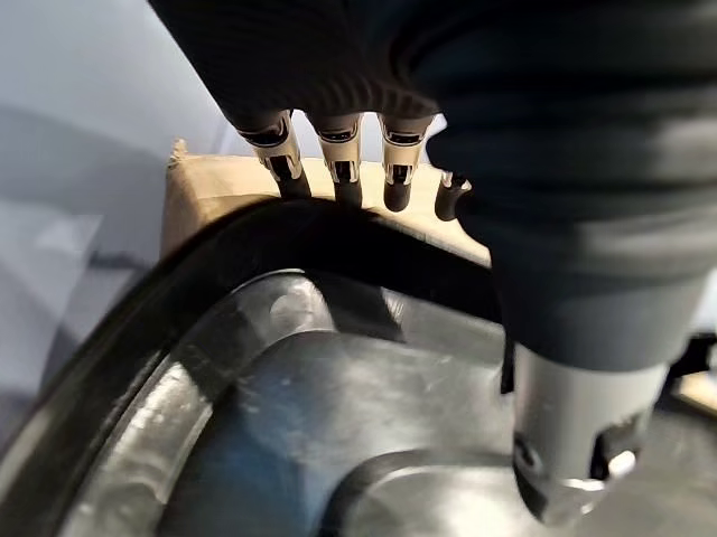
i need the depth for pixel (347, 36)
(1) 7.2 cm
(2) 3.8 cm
1
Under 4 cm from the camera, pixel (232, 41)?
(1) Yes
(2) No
2
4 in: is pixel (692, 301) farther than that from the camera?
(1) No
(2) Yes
1
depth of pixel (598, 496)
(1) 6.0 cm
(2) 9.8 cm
2
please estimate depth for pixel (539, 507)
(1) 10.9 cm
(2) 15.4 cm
1
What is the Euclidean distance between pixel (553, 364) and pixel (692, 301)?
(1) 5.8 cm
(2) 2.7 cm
2
